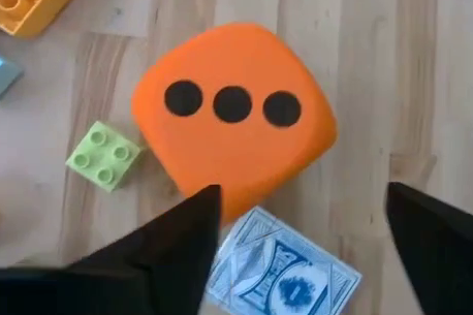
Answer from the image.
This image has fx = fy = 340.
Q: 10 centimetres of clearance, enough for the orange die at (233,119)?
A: yep
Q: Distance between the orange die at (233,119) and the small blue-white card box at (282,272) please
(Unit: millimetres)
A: Estimated: 126 millimetres.
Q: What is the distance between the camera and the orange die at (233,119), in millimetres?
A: Close to 144 millimetres.
